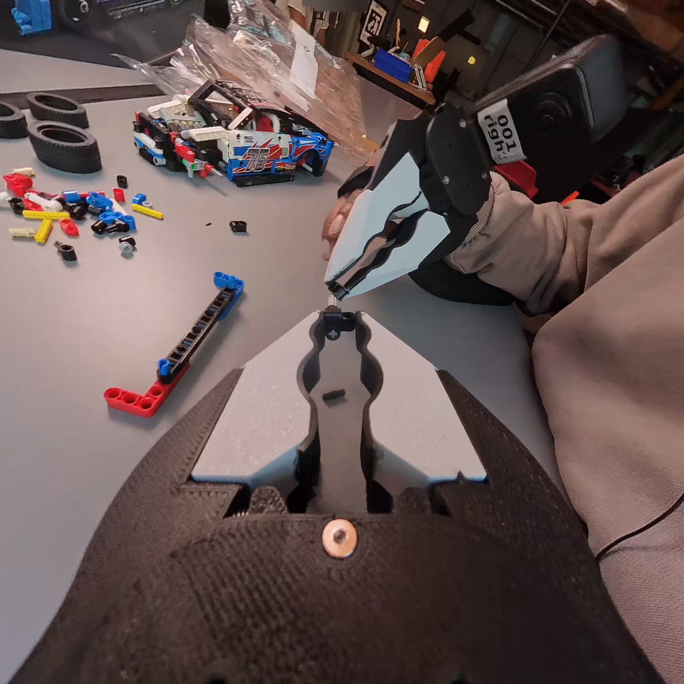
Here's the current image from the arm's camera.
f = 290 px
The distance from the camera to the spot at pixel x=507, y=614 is forty-two millimetres.
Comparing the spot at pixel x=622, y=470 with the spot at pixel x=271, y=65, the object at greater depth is the spot at pixel x=271, y=65.
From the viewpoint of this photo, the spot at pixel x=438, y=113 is two hundred five millimetres away.
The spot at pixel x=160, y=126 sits two hundred eighty-nine millimetres from the camera.
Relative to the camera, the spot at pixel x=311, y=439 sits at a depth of seventy-two millimetres.
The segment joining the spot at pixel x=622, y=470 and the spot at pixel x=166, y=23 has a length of seven hundred eighty-two millimetres.
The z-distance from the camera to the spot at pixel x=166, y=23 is four hundred forty-six millimetres.
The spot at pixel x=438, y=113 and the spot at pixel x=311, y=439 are two hundred forty-two millimetres apart.
